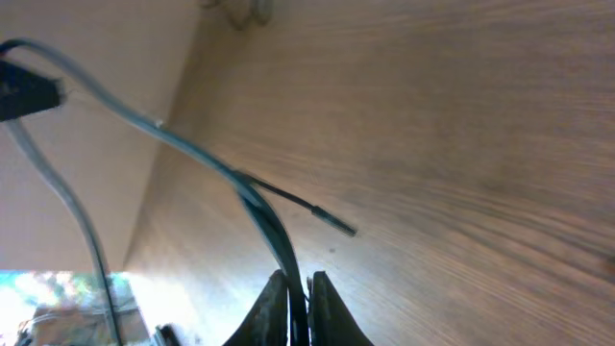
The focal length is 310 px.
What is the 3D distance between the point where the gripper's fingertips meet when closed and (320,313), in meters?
0.027

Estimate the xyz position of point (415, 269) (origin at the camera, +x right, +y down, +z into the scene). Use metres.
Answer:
(0.086, 0.075, 0.241)

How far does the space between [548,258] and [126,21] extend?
0.843m

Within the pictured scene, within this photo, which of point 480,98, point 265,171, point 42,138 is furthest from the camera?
point 42,138

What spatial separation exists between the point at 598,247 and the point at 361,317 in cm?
16.9

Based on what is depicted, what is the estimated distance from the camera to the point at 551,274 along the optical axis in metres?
0.181

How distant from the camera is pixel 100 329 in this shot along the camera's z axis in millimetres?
2183

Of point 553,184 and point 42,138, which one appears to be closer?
point 553,184

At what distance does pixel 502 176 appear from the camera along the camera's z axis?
21.1 centimetres

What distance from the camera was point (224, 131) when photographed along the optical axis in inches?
21.29

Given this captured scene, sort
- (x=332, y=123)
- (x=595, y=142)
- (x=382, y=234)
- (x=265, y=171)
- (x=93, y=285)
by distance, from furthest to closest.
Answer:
(x=93, y=285), (x=265, y=171), (x=332, y=123), (x=382, y=234), (x=595, y=142)

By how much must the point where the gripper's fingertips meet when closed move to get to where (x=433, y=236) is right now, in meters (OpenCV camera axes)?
(0.098, 0.014, 0.141)

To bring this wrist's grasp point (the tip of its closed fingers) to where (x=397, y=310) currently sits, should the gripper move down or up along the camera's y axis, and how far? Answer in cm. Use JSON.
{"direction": "down", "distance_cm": 7.4}

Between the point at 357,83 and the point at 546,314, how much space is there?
0.247 m

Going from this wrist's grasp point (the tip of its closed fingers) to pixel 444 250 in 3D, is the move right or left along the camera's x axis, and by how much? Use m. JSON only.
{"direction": "right", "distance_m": 0.103}

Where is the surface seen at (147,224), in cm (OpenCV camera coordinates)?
(-37.2, 12.2, 73.5)

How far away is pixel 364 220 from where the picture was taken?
0.286m

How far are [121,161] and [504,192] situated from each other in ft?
2.621

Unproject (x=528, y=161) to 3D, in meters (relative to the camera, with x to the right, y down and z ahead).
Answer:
(0.146, -0.007, 0.201)

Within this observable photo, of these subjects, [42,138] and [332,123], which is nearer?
[332,123]

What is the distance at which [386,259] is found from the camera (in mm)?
261

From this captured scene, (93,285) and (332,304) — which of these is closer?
(332,304)

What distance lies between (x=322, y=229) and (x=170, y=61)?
658 millimetres

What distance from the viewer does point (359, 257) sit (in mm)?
281

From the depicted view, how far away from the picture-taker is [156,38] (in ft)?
2.416

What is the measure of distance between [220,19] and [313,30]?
354 mm

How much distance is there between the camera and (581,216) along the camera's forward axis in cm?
17.7
